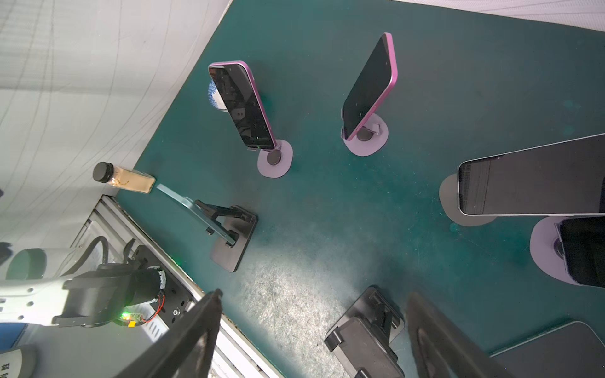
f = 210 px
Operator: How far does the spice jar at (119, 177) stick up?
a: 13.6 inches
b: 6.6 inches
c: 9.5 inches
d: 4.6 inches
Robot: d
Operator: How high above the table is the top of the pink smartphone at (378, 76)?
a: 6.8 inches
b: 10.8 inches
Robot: a
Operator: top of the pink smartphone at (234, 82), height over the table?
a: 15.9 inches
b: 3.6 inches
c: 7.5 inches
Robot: c
